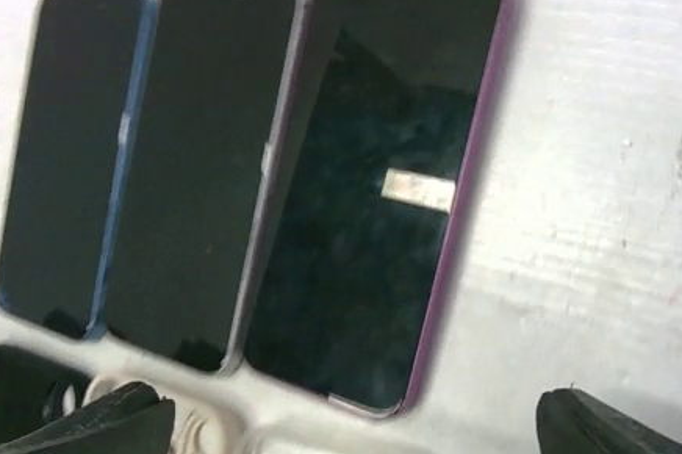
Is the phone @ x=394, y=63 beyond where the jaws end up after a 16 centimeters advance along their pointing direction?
Nope.

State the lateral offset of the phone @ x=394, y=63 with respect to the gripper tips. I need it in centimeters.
Approximately 1.3 centimeters right.

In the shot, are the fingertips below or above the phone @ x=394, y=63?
The fingertips appear below the phone @ x=394, y=63 in the shot.

